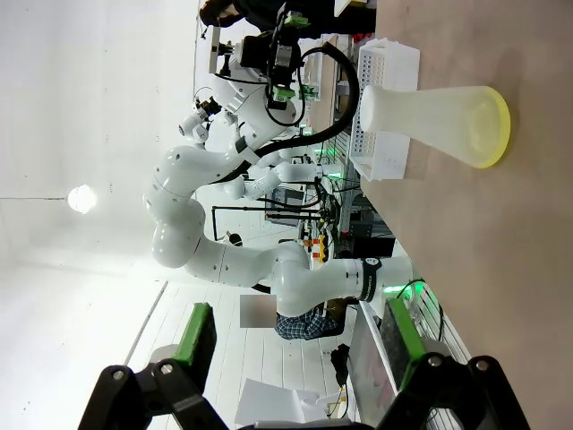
Prompt: Depth reading at the flask seen at (430, 121)?
[1] 60 cm
[2] 10 cm
[3] 33 cm
[4] 18 cm
Response: 3

Prompt: Where along the depth axis is the surface at (525, 253), counting from the camera?
[1] 28 cm
[2] 46 cm
Response: 1

Prompt: How far off is the surface at (479, 18) from whoever took this picture?
[1] 16 cm
[2] 33 cm
[3] 23 cm
[4] 48 cm
Response: 2

Prompt: Can you tell how much farther the camera is from the surface at (290, 408) than from the surface at (547, 88)?
[1] 83 cm
[2] 181 cm
[3] 38 cm
Response: 1

Prompt: What's the additional depth of the surface at (111, 290) compared with the surface at (528, 268)?
[1] 147 cm
[2] 71 cm
[3] 302 cm
Response: 3

Prompt: How far away does the surface at (183, 27) sit from the point where this was shot?
[1] 215 cm
[2] 373 cm
Response: 2

Prompt: Estimate, in the real 3D scene, the distance from the flask seen at (430, 121) to the surface at (290, 408).
[1] 197 cm
[2] 110 cm
Response: 2

